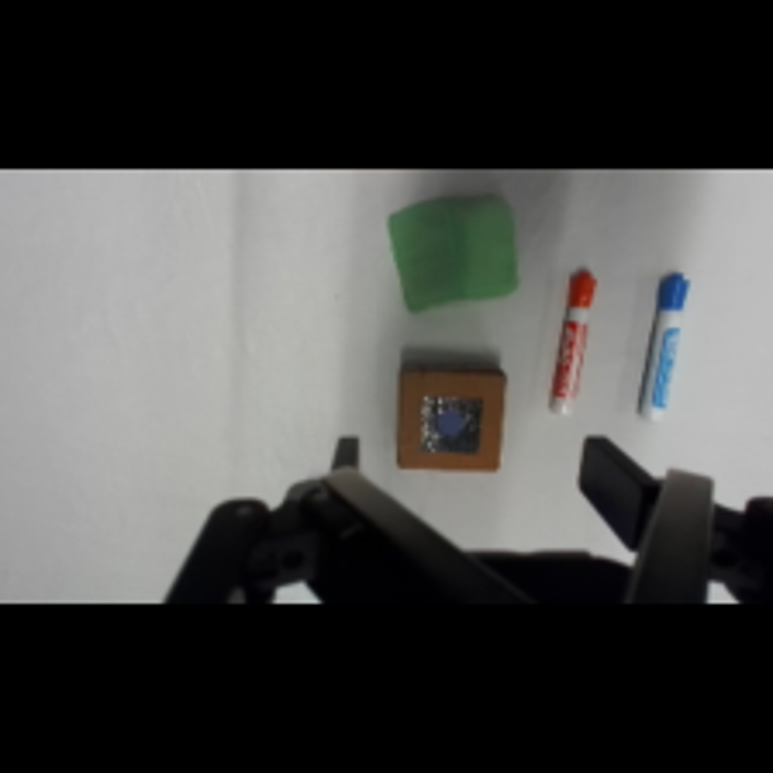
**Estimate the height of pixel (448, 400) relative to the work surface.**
Its height is 3.5 cm.

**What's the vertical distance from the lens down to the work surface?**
It's 39.1 cm up.

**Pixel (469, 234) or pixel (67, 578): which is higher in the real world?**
Pixel (469, 234) is higher.

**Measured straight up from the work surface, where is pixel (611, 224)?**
Its height is 0.0 cm.

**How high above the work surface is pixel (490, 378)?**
It's 3.4 cm up.

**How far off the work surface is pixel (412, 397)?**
Its height is 3.9 cm.

